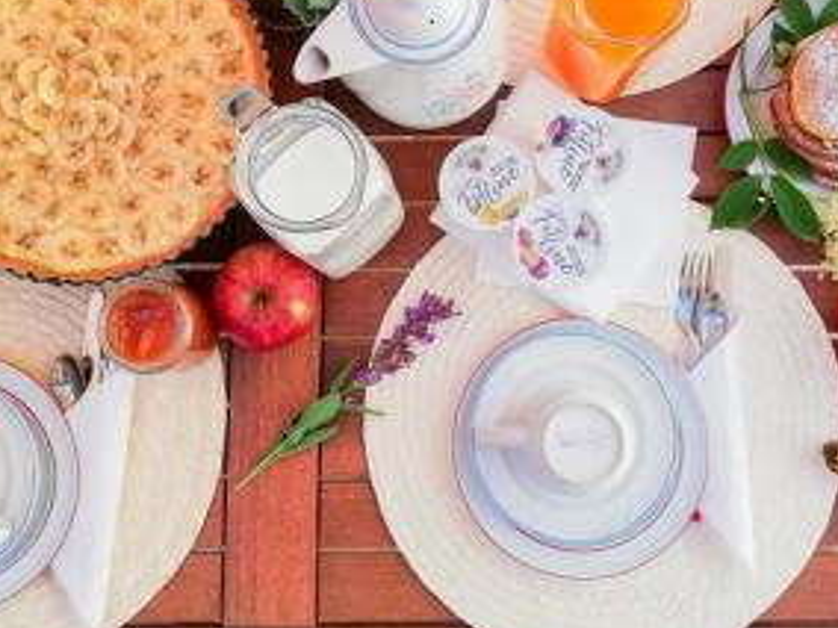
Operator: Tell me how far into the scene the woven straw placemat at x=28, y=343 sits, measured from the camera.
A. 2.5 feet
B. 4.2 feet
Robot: B
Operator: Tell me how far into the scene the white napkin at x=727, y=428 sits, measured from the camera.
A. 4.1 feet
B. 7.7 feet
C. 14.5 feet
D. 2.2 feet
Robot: A
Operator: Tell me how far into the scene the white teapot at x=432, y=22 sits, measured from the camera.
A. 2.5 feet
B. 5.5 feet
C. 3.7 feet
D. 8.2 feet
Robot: C
